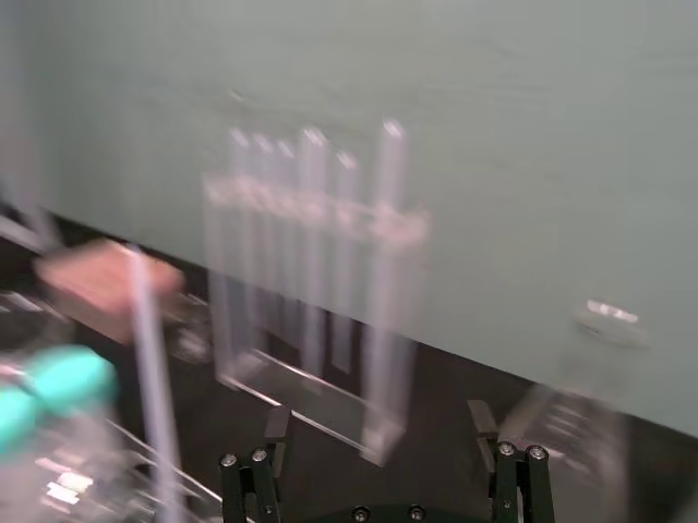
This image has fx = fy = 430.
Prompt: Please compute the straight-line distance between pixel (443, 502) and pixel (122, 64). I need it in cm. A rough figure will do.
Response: around 101 cm

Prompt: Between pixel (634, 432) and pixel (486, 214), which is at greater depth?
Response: pixel (486, 214)

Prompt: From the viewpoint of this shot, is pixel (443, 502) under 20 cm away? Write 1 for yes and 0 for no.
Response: 0

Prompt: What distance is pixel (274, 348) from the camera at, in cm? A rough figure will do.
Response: around 44 cm

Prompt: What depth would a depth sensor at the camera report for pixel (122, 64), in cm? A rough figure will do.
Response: around 90 cm

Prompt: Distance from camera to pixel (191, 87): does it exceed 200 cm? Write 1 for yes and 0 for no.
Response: 0

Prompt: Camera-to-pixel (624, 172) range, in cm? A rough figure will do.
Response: around 53 cm

